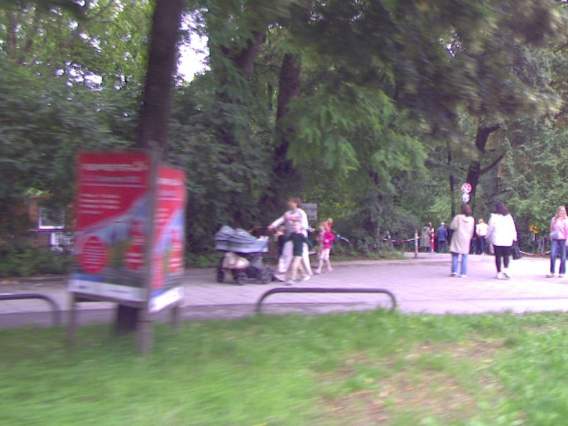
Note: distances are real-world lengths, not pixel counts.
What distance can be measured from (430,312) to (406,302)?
1.52 meters

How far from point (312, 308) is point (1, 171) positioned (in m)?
5.99

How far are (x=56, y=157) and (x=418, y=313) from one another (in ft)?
23.7

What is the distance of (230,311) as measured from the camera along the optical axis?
26.0 ft

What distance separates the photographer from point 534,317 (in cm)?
741

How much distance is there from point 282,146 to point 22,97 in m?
5.81

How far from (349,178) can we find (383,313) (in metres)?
6.98

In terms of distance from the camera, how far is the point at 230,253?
1113 centimetres

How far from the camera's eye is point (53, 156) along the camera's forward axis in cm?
1151

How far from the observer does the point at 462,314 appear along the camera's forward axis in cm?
736

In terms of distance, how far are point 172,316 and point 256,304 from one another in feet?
6.45

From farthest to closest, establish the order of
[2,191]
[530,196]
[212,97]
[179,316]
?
[530,196] > [212,97] > [2,191] > [179,316]

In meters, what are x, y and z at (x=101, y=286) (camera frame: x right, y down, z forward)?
(-1.56, 0.61, 5.37)

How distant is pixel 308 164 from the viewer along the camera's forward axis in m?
14.7

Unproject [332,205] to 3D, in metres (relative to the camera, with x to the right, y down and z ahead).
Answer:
(2.91, -0.44, 34.79)

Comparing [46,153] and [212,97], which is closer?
[46,153]

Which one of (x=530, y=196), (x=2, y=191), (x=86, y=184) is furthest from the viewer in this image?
(x=530, y=196)

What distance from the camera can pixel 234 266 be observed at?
11038 millimetres

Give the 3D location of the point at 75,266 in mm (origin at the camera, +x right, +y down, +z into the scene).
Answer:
(-1835, 459, 5529)

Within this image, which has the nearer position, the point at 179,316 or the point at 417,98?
the point at 417,98

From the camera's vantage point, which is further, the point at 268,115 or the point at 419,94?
the point at 268,115

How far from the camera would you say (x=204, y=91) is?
519 inches

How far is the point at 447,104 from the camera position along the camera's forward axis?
570 centimetres
